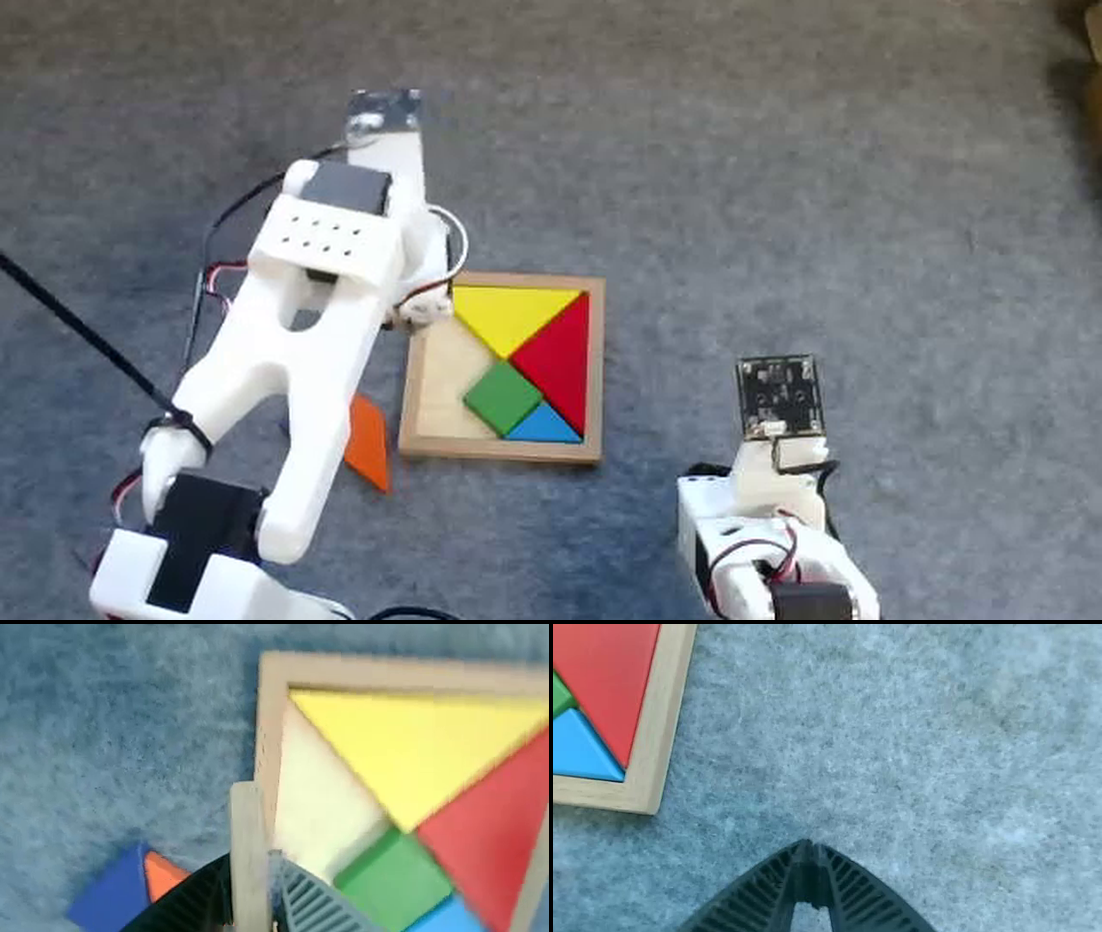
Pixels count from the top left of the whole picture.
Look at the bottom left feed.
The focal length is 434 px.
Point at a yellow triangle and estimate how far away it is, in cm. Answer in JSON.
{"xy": [418, 745], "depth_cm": 15.5}
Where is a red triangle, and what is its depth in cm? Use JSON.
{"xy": [494, 831], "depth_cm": 16.5}
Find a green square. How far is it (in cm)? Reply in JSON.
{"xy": [395, 880], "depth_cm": 17.3}
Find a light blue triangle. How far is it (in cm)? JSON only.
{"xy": [447, 923], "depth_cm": 17.9}
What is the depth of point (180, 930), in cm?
9.8
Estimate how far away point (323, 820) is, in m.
0.172
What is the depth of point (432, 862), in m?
0.171
